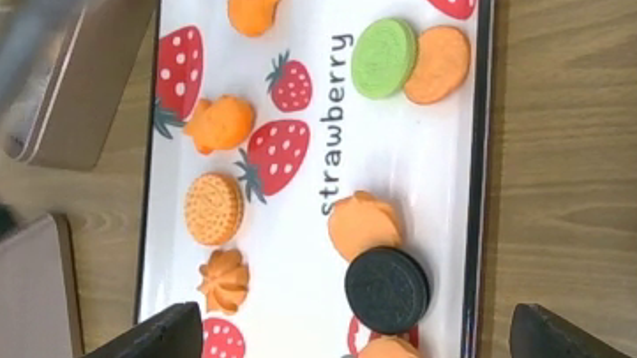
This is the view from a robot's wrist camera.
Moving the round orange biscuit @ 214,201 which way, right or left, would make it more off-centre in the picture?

left

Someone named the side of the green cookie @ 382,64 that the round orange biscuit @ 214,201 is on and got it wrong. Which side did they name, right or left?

right

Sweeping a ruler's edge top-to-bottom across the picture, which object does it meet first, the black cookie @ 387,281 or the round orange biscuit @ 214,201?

the round orange biscuit

